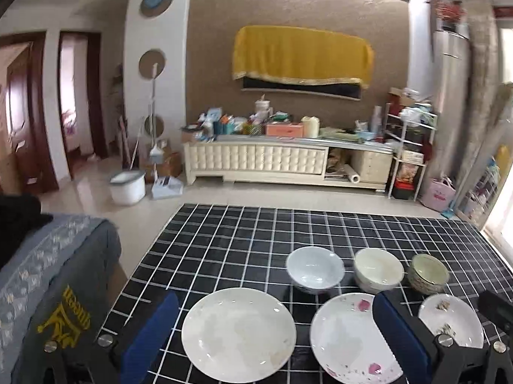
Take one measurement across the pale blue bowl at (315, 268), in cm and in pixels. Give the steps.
Physical size ≈ 10.1 cm
Endpoints: (304, 246), (326, 290)
Size in the image = √((326 - 304)² + (290 - 246)²) = 49 px
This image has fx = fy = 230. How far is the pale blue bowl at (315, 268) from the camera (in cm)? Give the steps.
Distance = focal length × physical size / size in the image = 230 × 10.1 / 49 = 47.4 cm
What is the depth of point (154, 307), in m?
0.090
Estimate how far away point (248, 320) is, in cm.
35.8
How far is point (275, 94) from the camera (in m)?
1.760
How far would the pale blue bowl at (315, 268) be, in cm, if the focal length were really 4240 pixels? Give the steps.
Distance = focal length × physical size / size in the image = 4240 × 10.1 / 49 = 874.0 cm
